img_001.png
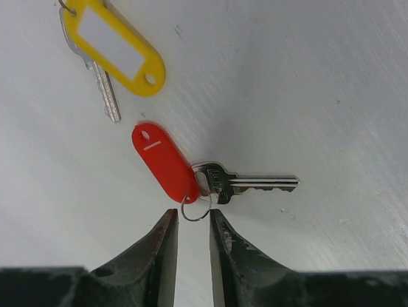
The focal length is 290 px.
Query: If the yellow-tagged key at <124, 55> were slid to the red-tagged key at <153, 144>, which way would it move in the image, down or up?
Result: down
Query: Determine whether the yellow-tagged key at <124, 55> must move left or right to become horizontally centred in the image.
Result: right
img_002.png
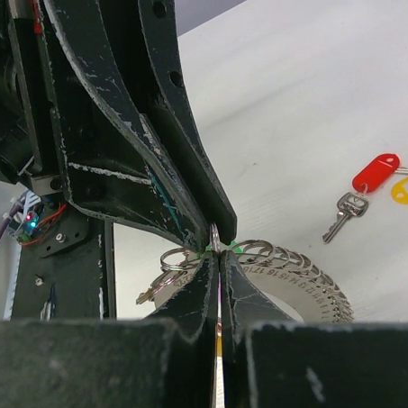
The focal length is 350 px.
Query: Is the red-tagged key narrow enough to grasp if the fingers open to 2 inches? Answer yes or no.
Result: Yes
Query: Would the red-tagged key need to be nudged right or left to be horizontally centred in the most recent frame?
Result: left
